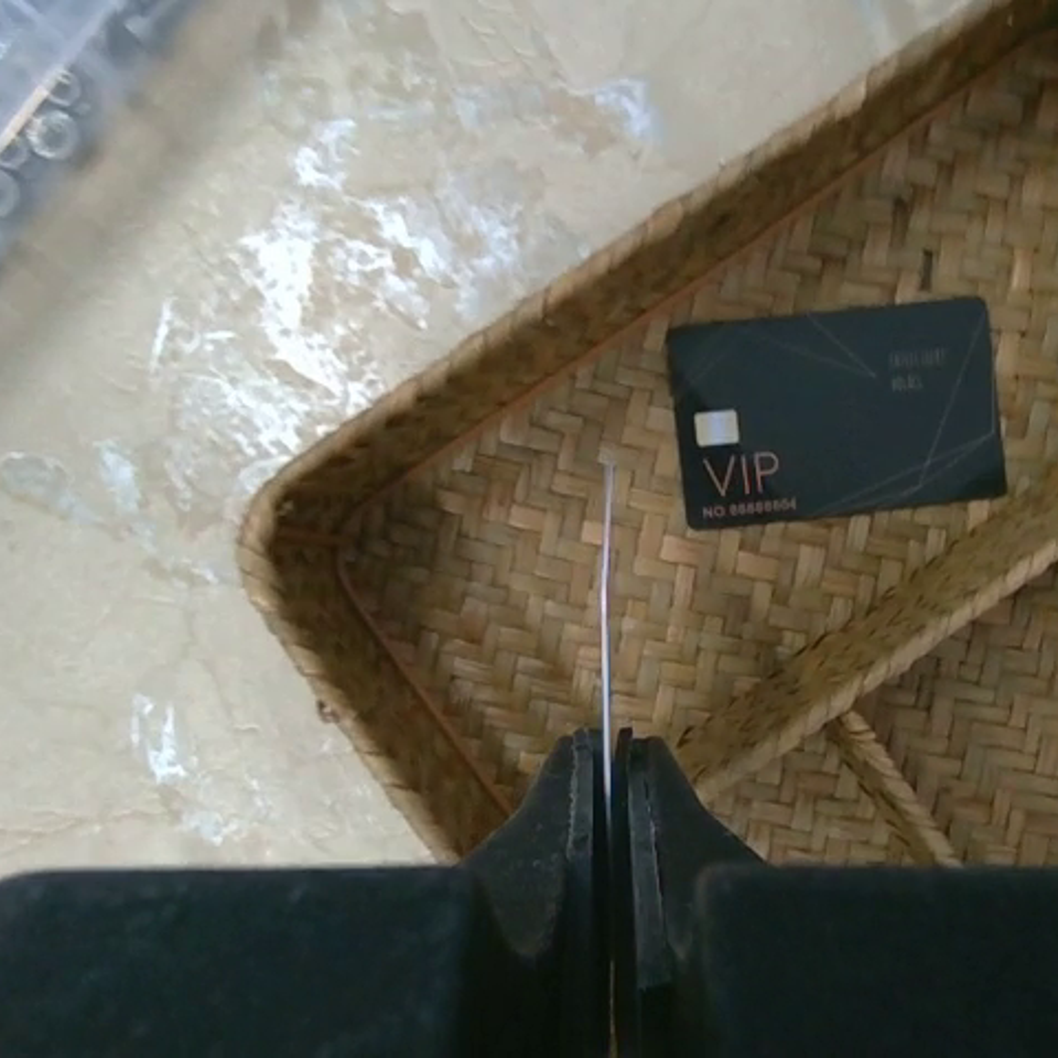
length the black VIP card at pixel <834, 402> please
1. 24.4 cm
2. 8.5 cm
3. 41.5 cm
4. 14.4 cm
2. 8.5 cm
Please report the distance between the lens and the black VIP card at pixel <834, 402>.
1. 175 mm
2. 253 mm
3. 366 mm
2. 253 mm
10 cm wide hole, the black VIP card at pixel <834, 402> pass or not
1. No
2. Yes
2. Yes
